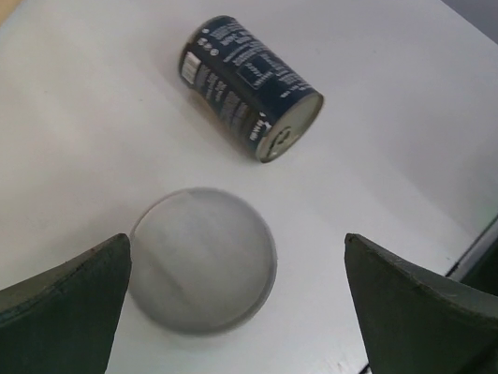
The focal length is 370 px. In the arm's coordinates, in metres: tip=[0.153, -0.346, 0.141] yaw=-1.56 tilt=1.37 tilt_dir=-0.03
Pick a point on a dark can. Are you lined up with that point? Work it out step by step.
Dark can: at (254, 92)
Spot straight below the gripper: (203, 309)
Gap right in the image ≈ 0.025 m
Gap up in the image ≈ 0.150 m
Image right, in the arm's axes = (cos(yaw), sin(yaw)) = (cos(-1.56), sin(-1.56)) = (0.011, -1.000)
Image up, in the arm's axes = (-sin(yaw), cos(yaw)) = (1.000, 0.011)
Move = gap right × image right + gap up × image up = 0.025 × (0.011, -1.000) + 0.150 × (1.000, 0.011) = (0.150, -0.023) m
Goal = tip + move = (0.153, -0.346) + (0.150, -0.023) = (0.303, -0.369) m
Distance to move = √(0.150² + (-0.023)²) = 0.152 m
Lined up (within 0.02 m)? 0.152 ≥ 0.02, so no
